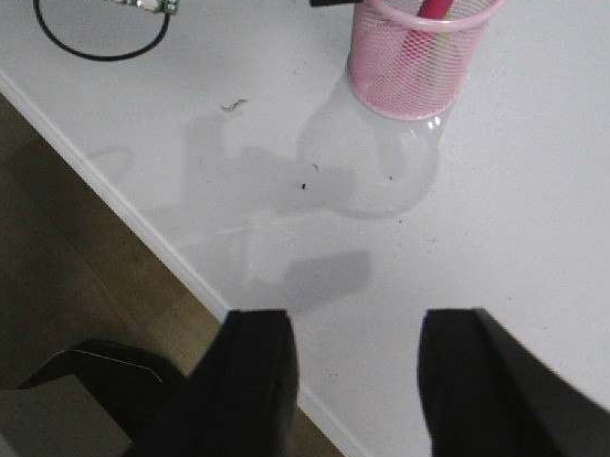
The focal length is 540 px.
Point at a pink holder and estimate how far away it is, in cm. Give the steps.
Pixel: (408, 62)
Edges: (354, 24), (480, 39)
Span in pixels = √((480 - 354)² + (39 - 24)²) = 127 px
True span ≈ 7.3 cm
Distance from the camera = focal length · true span / span in pixels = 540 · 7.3 / 127 = 31.0 cm
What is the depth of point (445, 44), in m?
0.298
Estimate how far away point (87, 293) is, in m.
1.053
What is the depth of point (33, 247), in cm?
108.2
